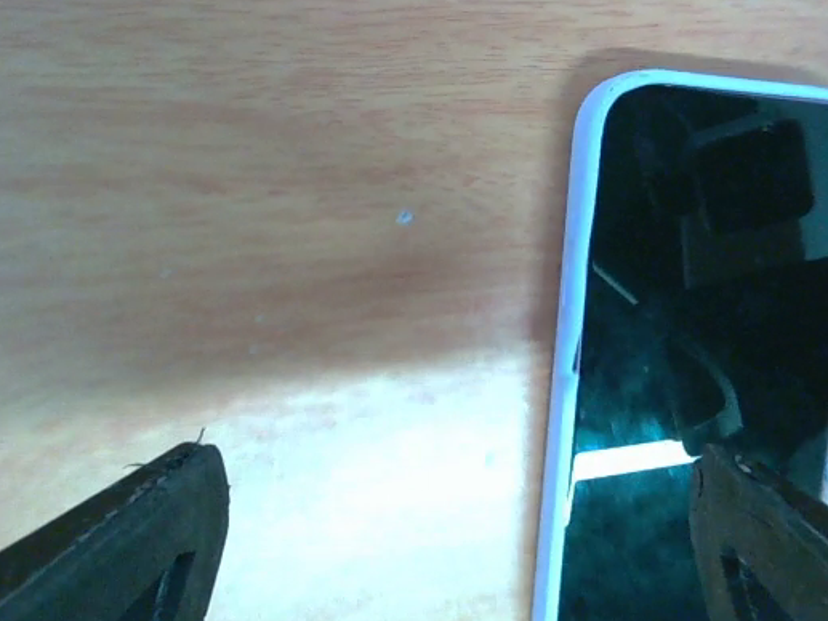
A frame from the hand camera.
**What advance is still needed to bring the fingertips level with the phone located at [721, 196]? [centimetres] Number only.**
6.8

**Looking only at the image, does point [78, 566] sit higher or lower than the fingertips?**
lower

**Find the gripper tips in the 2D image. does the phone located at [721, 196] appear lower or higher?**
higher

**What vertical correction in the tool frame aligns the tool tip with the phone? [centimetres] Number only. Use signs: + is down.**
-2.2

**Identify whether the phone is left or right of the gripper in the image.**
right

